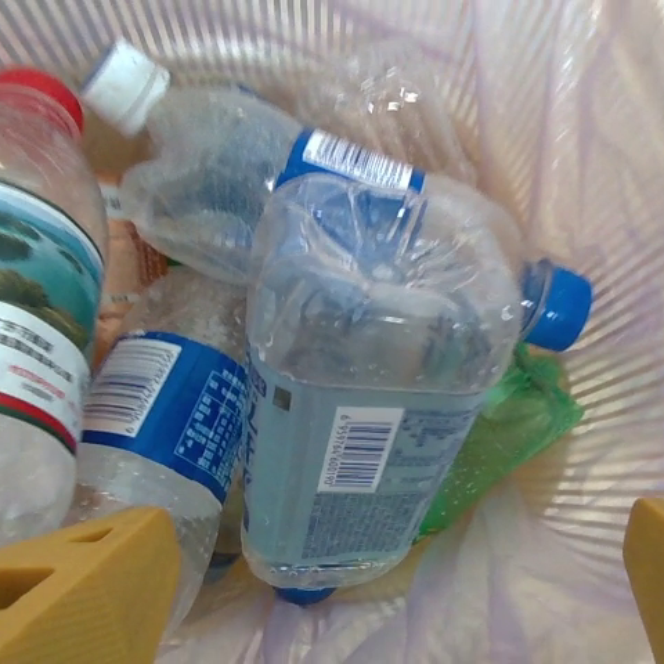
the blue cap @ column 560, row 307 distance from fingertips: 10.8 centimetres.
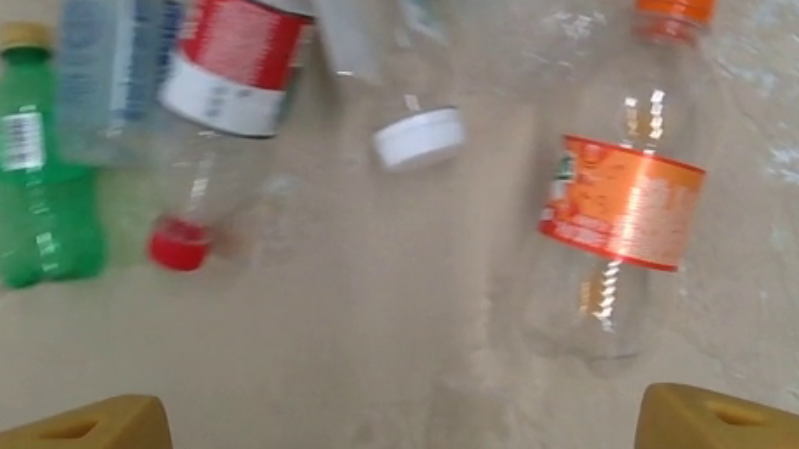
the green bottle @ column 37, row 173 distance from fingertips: 35.6 centimetres.
